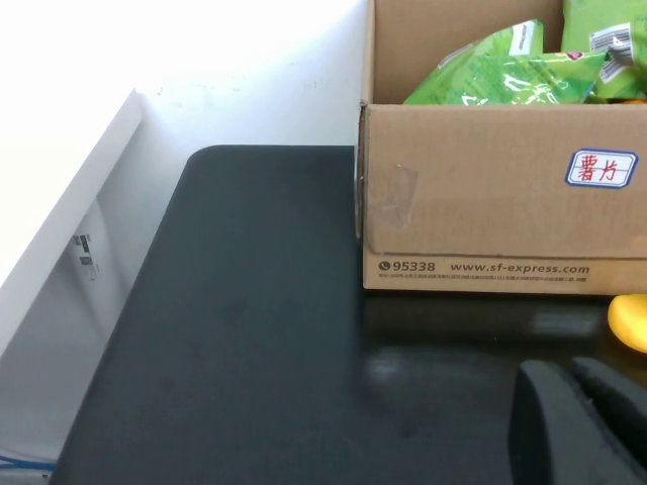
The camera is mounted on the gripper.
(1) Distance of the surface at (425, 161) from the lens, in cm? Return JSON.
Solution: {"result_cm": 37.2}
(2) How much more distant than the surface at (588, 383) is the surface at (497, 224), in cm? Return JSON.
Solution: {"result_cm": 29.9}
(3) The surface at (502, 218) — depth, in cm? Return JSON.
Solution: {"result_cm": 39.6}
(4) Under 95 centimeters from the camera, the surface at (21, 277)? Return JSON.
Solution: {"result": true}
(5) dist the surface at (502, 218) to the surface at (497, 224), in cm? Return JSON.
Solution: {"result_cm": 0.5}
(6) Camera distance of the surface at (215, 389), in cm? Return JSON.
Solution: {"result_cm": 38.7}
